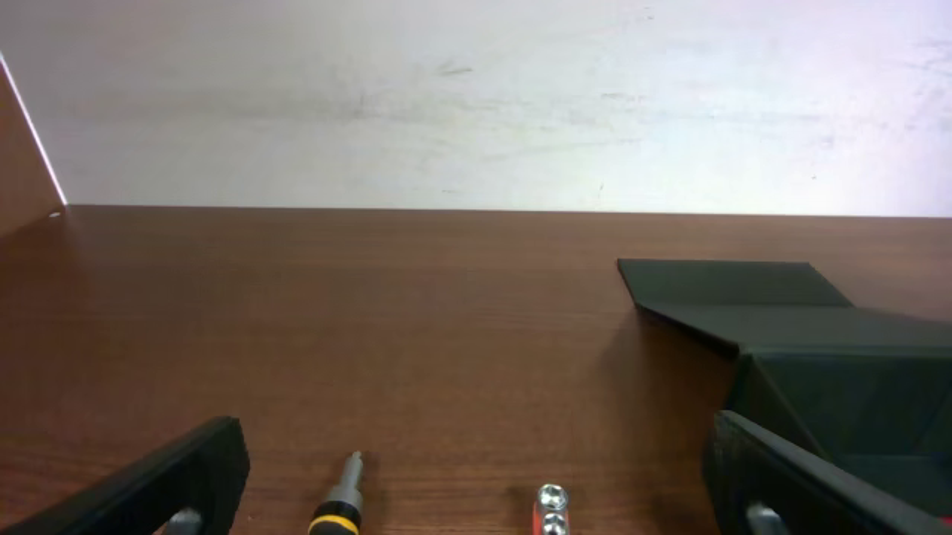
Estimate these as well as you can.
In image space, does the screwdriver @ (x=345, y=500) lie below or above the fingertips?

below

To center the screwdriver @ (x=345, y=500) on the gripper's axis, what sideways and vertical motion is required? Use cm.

left by 6.7, down by 14.2

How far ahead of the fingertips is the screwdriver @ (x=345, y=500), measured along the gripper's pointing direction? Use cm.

9.8

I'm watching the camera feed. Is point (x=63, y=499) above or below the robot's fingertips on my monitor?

below

